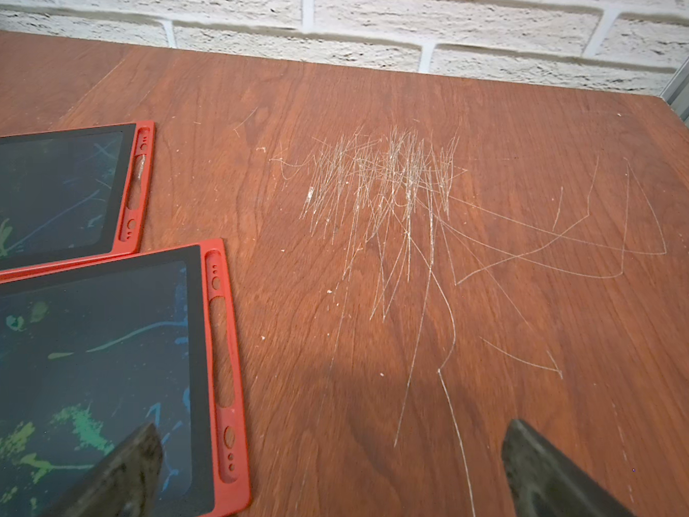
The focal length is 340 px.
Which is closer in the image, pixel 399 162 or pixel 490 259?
pixel 490 259

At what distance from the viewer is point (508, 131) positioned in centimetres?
32.0

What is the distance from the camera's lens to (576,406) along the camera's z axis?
7.05 inches

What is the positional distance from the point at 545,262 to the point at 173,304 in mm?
237

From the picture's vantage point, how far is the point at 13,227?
218 millimetres

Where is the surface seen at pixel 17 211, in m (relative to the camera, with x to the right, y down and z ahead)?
(-0.222, -0.030, 0.226)

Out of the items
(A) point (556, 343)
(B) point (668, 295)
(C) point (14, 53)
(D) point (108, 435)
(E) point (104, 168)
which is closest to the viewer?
(D) point (108, 435)

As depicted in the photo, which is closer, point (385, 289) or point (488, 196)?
point (385, 289)

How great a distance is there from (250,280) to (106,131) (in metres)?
0.197

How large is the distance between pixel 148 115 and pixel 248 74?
10.9cm

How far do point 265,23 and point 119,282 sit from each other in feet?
0.990

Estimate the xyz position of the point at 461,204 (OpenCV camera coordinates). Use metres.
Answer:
(0.088, -0.038, 0.259)

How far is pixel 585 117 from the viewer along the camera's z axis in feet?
1.130

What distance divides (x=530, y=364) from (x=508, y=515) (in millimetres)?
70

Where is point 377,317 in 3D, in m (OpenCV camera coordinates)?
(0.019, 0.032, 0.200)

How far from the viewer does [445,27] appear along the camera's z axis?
352 millimetres

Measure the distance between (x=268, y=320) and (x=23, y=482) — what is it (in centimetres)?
11.9

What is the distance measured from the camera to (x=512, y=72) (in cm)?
37.5

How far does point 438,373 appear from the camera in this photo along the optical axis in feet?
0.603

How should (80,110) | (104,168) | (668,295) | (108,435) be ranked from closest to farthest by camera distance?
1. (108,435)
2. (668,295)
3. (104,168)
4. (80,110)

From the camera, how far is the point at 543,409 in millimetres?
177

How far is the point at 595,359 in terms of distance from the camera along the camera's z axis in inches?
7.66
